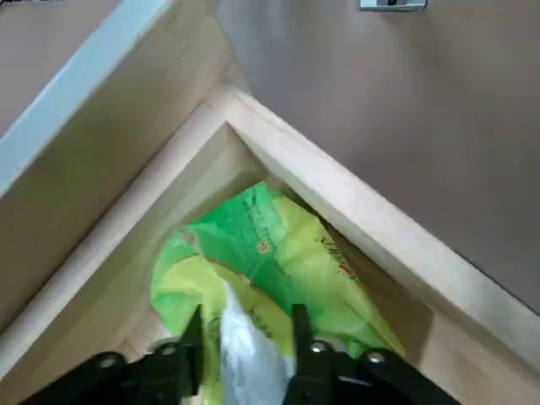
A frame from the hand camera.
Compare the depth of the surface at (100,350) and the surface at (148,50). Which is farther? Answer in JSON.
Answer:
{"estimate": "surface at (100,350)"}
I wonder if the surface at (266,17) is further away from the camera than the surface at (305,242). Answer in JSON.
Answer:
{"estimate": true}
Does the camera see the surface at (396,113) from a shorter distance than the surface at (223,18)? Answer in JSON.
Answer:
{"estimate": true}
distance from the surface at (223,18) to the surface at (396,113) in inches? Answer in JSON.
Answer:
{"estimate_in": 11.0}
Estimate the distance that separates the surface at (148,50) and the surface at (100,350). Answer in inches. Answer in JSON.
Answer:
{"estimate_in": 7.2}
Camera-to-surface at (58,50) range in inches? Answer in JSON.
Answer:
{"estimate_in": 19.8}
